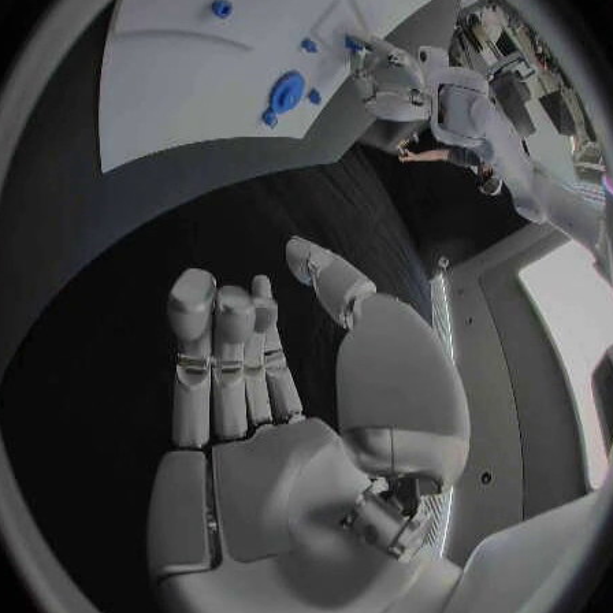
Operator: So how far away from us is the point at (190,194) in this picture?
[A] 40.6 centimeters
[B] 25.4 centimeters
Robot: B
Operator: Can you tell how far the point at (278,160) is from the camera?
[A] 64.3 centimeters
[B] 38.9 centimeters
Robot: B
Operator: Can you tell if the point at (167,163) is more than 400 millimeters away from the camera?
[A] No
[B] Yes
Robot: A
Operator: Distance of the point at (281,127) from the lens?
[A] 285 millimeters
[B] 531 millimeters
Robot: A
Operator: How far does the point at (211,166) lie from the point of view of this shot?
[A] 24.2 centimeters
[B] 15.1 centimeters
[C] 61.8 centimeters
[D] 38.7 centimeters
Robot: A
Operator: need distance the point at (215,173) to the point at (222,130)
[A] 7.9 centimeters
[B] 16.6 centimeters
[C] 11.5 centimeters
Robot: A
